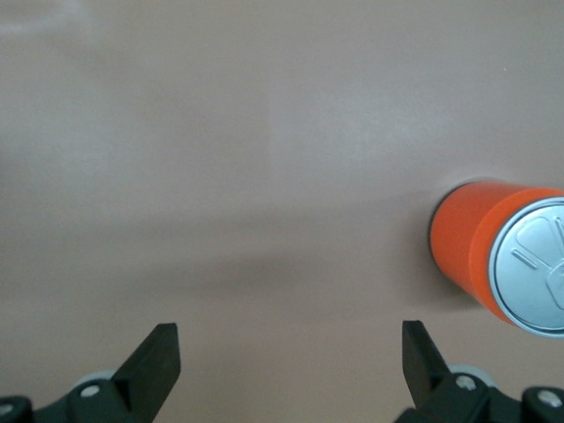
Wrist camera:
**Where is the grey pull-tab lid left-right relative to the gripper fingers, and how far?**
Right 29.2 centimetres

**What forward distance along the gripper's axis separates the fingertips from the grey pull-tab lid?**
About 25.9 centimetres

